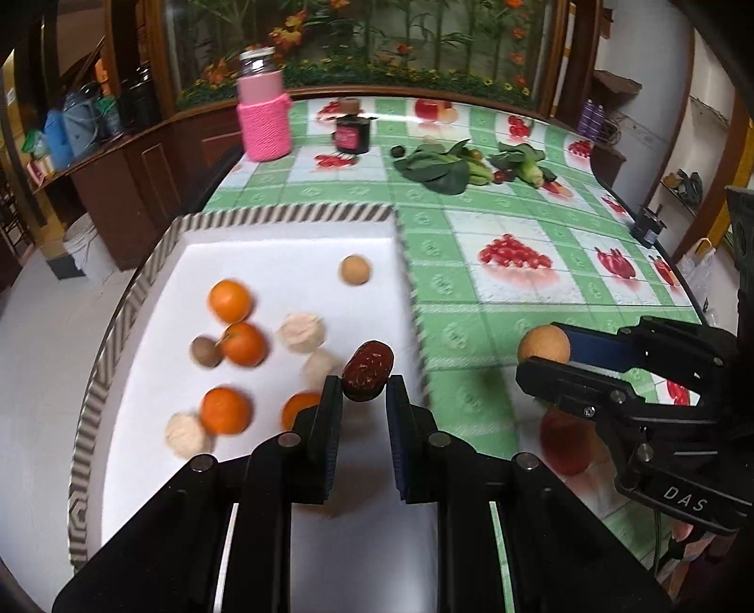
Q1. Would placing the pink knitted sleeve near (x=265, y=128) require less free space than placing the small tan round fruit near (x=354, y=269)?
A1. No.

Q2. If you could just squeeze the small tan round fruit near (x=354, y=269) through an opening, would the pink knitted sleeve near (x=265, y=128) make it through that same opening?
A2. No.

